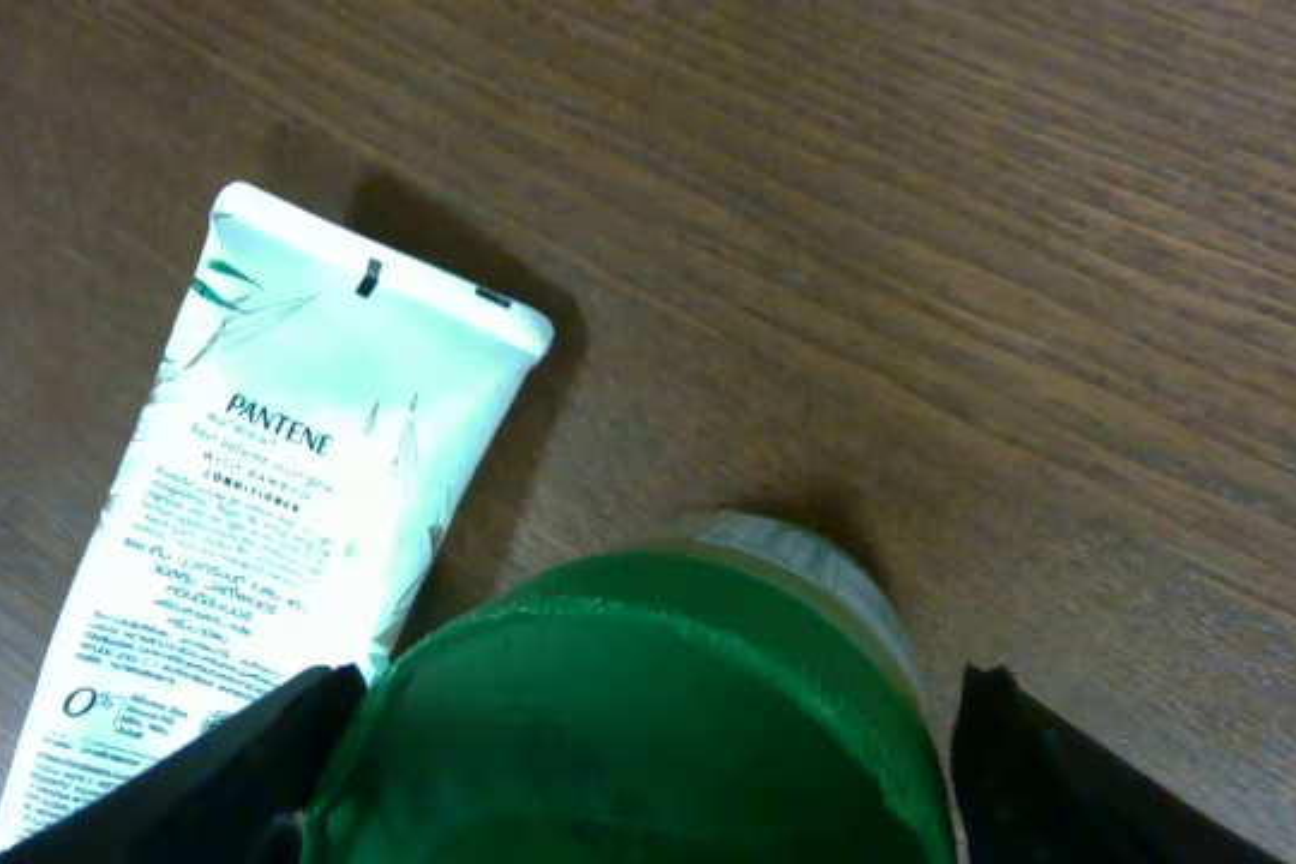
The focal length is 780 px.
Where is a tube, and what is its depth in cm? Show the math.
Position in the image: (346, 363)
Endpoints: (101, 512), (394, 639)
Span in the image = √((394 - 101)² + (639 - 512)²) = 319 px
Physical span ≈ 6.2 cm
Distance = focal length × physical span / span in the image = 780 × 6.2 / 319 = 15.2 cm
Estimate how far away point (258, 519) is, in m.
0.150
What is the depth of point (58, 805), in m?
0.148
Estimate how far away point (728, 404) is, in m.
0.154
